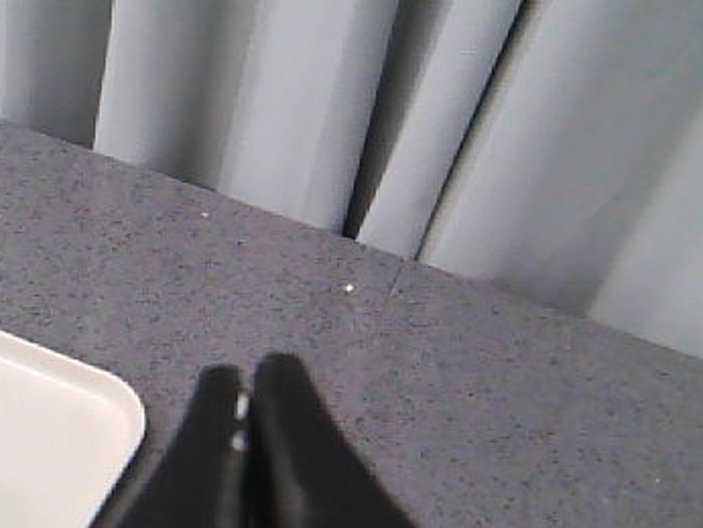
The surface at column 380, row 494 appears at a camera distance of 3.4 inches.
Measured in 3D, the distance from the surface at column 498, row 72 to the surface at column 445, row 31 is 1.7 inches.
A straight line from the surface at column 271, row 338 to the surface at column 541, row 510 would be 6.5 inches long.
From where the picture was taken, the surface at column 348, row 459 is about 3.6 inches away.
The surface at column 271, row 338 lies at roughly 22.7 inches from the camera.
